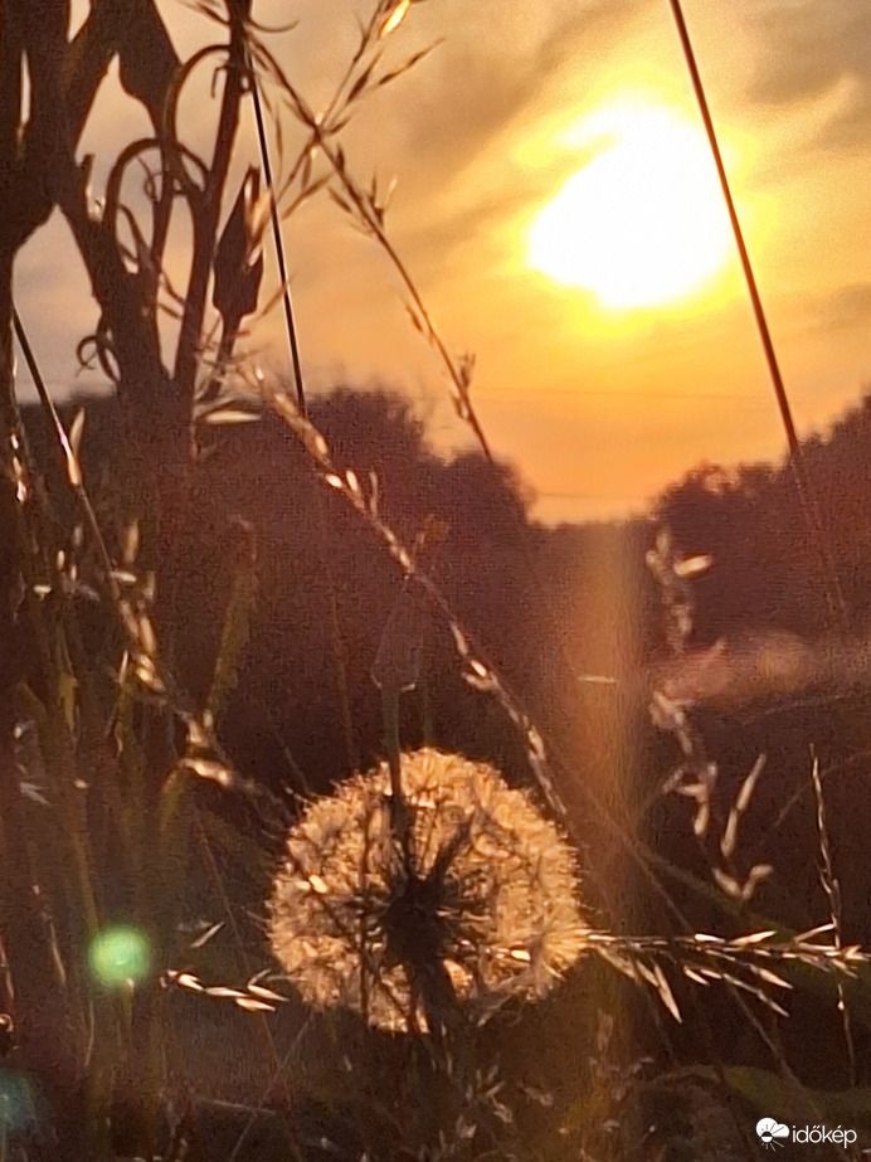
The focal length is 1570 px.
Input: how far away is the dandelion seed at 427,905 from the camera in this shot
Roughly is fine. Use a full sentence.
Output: From the viewpoint of this photo, the dandelion seed at 427,905 is 10 in away.
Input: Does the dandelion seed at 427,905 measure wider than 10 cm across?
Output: no
